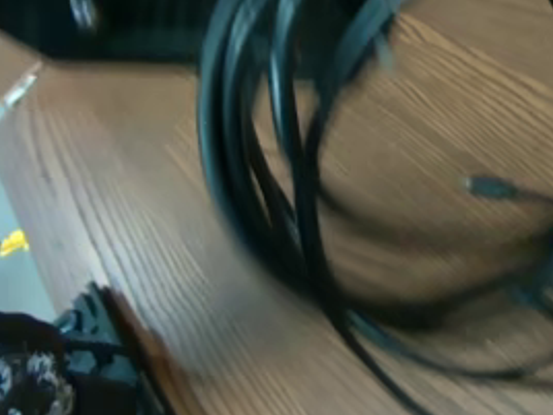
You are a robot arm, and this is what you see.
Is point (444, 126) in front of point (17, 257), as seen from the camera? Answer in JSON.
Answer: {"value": true}
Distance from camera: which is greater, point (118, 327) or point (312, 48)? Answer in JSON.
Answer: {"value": "point (118, 327)"}
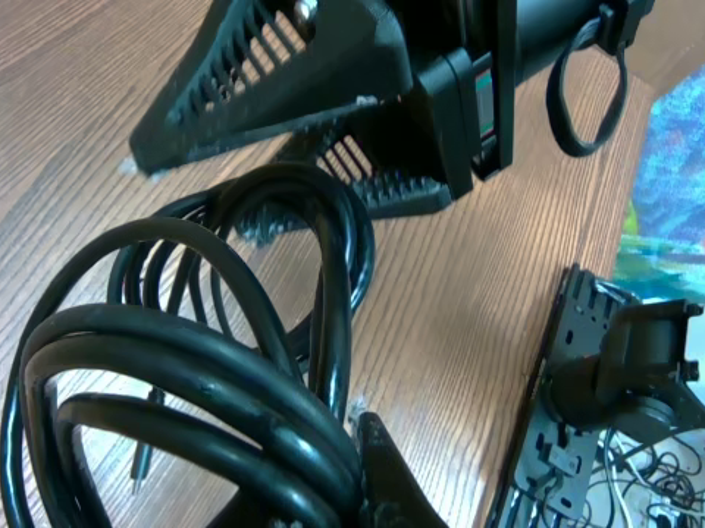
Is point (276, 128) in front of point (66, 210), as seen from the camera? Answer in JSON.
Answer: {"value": true}
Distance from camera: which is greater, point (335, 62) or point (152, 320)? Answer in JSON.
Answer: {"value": "point (335, 62)"}
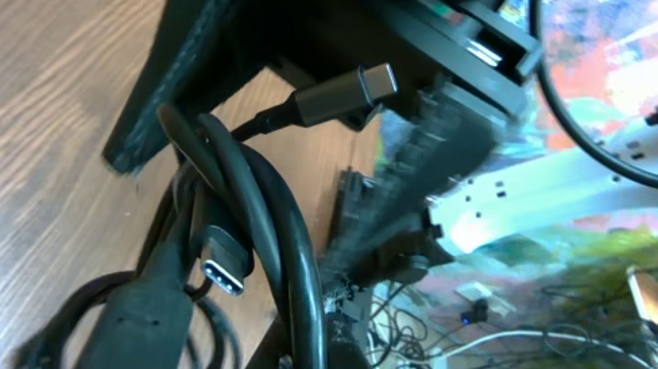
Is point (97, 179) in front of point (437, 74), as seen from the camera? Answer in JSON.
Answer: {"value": false}
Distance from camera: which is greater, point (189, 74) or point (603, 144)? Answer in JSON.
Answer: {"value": "point (603, 144)"}
